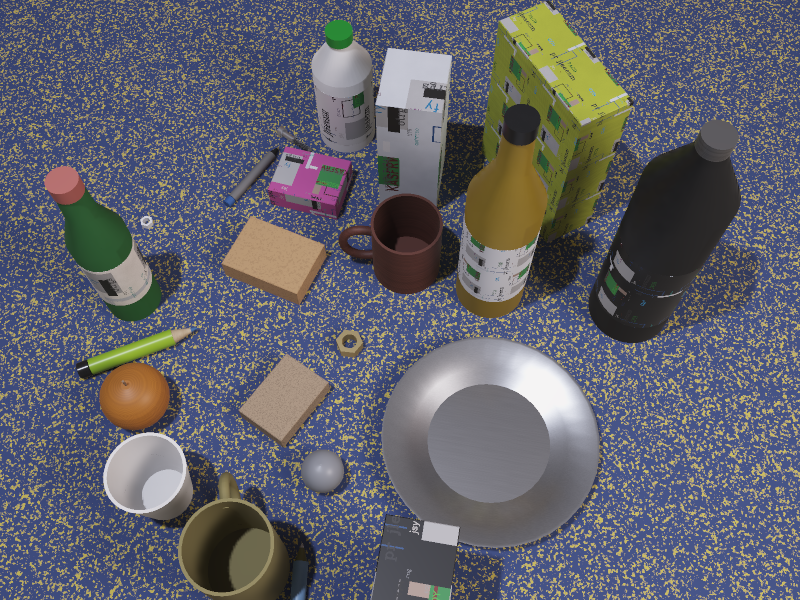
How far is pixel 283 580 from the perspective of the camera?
0.805 metres

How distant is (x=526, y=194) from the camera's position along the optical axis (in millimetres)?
763

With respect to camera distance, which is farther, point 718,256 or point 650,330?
point 718,256

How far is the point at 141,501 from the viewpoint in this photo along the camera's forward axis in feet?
2.798

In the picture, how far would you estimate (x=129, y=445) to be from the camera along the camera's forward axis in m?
0.809

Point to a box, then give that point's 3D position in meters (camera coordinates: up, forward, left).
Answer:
(284, 400), at (-0.104, 0.884, 0.120)

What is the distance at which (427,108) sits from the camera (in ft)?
2.799

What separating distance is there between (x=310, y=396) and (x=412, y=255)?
7.12 inches

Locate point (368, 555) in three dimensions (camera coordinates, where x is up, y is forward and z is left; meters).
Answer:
(-0.250, 0.835, 0.031)

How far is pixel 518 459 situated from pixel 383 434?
0.141m

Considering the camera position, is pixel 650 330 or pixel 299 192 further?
pixel 299 192

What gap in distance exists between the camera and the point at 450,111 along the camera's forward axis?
1.082 metres

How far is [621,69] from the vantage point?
111.2 cm

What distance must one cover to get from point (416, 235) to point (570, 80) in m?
0.259

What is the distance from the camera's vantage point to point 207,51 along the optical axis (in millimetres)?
1128

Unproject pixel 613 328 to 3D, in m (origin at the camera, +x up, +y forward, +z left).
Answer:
(-0.031, 0.921, -0.231)

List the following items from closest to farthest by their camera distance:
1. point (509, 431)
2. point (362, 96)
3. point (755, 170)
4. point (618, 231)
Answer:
point (618, 231) → point (509, 431) → point (362, 96) → point (755, 170)

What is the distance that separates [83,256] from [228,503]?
0.918ft
